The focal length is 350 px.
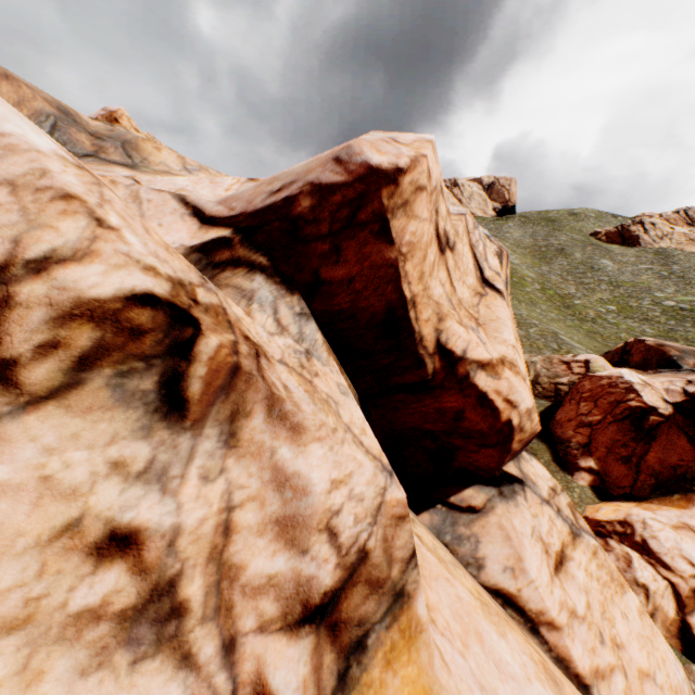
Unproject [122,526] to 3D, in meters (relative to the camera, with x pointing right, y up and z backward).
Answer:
(-2.26, -1.79, -3.48)

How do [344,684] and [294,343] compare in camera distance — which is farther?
[294,343]

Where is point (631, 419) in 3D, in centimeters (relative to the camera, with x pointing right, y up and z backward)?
(1373, -349, -1680)

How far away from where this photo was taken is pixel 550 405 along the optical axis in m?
22.6

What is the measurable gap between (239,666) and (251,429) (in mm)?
2462

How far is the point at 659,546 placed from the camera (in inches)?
473

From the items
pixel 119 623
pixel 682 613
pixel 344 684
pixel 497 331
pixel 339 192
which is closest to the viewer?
pixel 119 623

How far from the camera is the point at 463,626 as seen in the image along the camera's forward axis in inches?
214

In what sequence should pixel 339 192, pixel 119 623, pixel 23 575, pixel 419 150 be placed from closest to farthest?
pixel 23 575
pixel 119 623
pixel 339 192
pixel 419 150

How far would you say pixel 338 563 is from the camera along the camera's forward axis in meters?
4.54

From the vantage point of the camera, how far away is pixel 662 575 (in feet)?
36.5

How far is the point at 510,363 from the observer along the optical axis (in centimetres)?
894

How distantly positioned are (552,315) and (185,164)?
37609mm

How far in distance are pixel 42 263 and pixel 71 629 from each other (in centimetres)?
344

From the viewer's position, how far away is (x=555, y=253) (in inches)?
2398

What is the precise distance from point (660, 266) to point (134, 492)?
2723 inches

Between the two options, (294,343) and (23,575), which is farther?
(294,343)

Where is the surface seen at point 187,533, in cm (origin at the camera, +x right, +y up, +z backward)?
(-173, -201, -375)

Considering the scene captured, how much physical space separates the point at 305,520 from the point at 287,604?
90cm

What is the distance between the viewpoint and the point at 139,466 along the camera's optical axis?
369 cm

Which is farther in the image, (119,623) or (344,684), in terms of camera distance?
(344,684)

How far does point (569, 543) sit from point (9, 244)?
42.3 feet

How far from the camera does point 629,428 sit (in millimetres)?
16781
